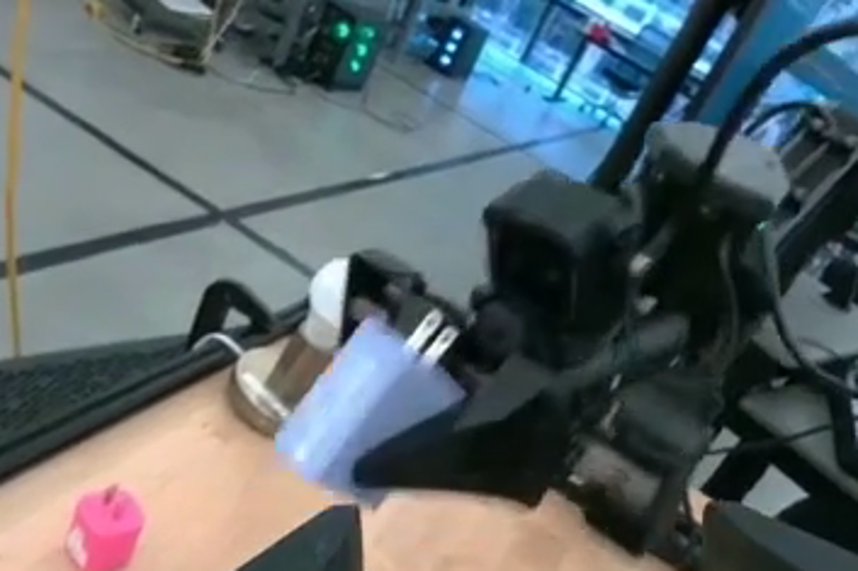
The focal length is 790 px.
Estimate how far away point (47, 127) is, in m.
2.853
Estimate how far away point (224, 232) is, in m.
2.813
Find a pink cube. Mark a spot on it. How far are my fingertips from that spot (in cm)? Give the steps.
Where the fingertips would meet: at (529, 529), depth ≈ 11.0 cm
Pink cube: at (105, 521), depth ≈ 46.6 cm
Ahead = object depth - fingertip depth = 46.6 - 11.0 = 35.6 cm
Right of the fingertips ≈ -21.8 cm
Down from the fingertips ≈ 5.8 cm
Distance = sqrt(ahead^2 + right^2 + down^2) = sqrt(35.6^2 + (-21.8)^2 + 5.8^2) = 42.1 cm
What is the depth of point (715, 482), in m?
1.149
